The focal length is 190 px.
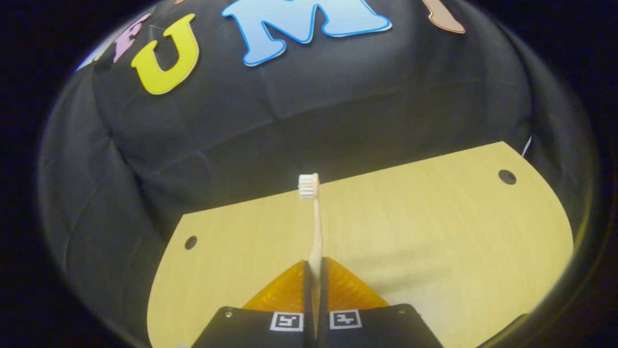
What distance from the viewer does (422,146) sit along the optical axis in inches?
17.20

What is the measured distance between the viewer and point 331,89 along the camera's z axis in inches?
14.69

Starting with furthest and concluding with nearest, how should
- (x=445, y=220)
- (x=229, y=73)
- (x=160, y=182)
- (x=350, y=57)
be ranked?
(x=160, y=182), (x=229, y=73), (x=350, y=57), (x=445, y=220)

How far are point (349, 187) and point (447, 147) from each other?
337 mm

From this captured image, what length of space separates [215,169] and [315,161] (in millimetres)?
318

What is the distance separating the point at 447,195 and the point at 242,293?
0.481m

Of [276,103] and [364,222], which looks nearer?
[364,222]

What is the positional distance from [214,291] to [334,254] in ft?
0.918

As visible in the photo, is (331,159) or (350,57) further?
(331,159)

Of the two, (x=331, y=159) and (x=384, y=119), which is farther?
(x=331, y=159)

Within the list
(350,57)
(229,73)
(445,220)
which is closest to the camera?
(445,220)

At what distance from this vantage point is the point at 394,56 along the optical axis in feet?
0.997

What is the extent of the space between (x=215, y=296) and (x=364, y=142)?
0.538 m

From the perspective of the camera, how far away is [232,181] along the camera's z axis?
1.828 ft

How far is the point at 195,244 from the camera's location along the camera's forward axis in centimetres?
42.5

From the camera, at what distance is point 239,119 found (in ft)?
1.439

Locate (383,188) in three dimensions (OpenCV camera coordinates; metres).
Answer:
(0.171, 0.037, 0.402)

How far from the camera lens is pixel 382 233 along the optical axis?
1.009 feet

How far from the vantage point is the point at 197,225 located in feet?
1.636

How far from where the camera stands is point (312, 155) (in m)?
0.478

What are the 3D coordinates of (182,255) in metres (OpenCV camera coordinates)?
(-0.374, 0.260, 0.398)

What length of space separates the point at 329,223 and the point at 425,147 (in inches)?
13.99

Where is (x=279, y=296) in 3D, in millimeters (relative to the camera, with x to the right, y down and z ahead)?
(-18, 80, 85)
